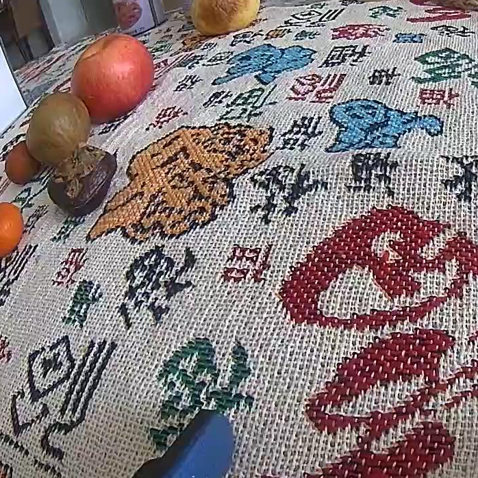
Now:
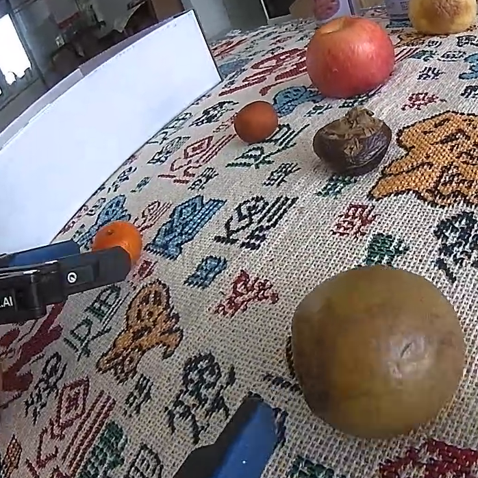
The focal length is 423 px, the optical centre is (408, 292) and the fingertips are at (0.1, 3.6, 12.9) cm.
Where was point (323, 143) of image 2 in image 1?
[54, 186]
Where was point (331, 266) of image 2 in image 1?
[46, 319]
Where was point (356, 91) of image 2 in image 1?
[115, 114]
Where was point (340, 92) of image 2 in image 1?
[102, 117]
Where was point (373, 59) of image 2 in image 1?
[126, 79]
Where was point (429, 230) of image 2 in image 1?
[123, 271]
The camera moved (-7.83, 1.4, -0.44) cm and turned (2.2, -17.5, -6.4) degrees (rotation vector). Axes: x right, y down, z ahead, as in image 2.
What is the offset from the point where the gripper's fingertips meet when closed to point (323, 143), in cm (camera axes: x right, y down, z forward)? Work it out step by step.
In image 1: (54, 186)
Lens distortion: too large to triangulate
Depth ≈ 21.2 cm
Right of the camera ≈ -4.5 cm
Down from the camera ≈ -7.9 cm
From the fingertips = (right, down, depth) - fingertips = (-4.5, -7.9, 21.2) - (0.1, 3.6, 12.9) = (-4.6, -11.5, 8.3) cm
Would closing now pinch that exact spot? no
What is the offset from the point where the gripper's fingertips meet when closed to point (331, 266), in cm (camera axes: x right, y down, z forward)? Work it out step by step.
In image 1: (46, 319)
Lens distortion: too large to triangulate
Depth ≈ 17.9 cm
Right of the camera = (x - centre x) · depth / focal length = (331 - 408) · 17.9 / 423 = -3.3 cm
Down from the camera = (y - centre y) · depth / focal length = (266 - 292) · 17.9 / 423 = -1.1 cm
From the fingertips = (right, down, depth) - fingertips = (-3.3, -1.1, 17.9) - (0.1, 3.6, 12.9) = (-3.4, -4.7, 5.0) cm
Would closing now pinch that exact spot? no
